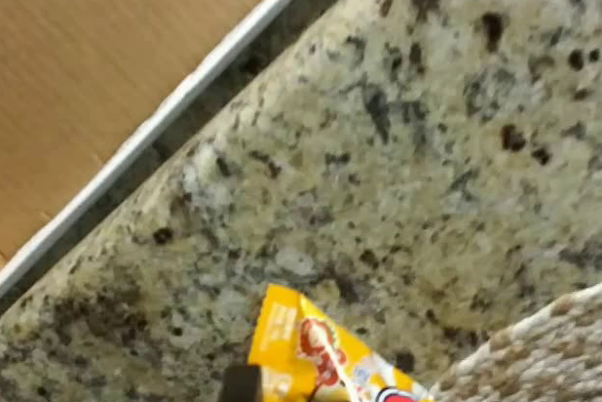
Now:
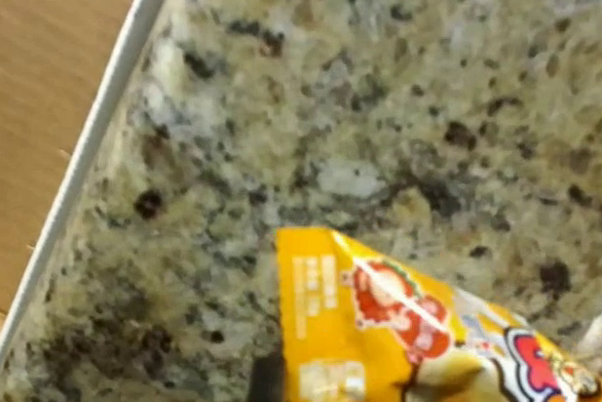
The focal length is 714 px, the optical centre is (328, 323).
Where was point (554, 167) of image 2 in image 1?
[421, 295]
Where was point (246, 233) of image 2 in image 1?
[219, 273]
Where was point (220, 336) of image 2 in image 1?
[180, 331]
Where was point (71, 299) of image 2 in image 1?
[89, 277]
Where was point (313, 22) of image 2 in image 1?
[301, 167]
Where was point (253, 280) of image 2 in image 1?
[214, 303]
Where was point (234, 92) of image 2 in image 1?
[240, 189]
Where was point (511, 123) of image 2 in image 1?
[402, 262]
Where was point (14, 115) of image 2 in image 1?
[68, 117]
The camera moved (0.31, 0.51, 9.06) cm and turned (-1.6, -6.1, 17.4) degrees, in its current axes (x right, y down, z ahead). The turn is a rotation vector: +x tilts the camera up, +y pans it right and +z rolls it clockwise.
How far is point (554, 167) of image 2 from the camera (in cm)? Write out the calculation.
Match in image 1: (421, 295)
Lens distortion: small
Without the rotation = (421, 295) rotated by (1.6, 6.1, -17.4) degrees = (483, 236)
Disparity in x = 483 - 554 = -71 px
Pixels from centre = 483 - 328 = 155 px
Depth = (focal length * move right - pixels from centre * move ahead) / disparity = (714 * 0.31 - 155 * 9.06) / (-71) = (221.34 - 1404.3) / (-71) = -1182.96 / (-71) = 16.7 cm
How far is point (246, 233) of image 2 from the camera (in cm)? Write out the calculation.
Match in image 1: (219, 273)
Lens distortion: small
Without the rotation = (219, 273) rotated by (1.6, 6.1, -17.4) degrees = (282, 277)
Disparity in y = 277 - 233 = 44 px
Pixels from centre = 277 - 323 = -46 px
Depth = (focal length * move down - pixels from centre * move ahead) / disparity = (714 * 0.51 - (-46) * 9.06) / 44 = (364.14 - (-416.76)) / 44 = 780.9 / 44 = 17.7 cm
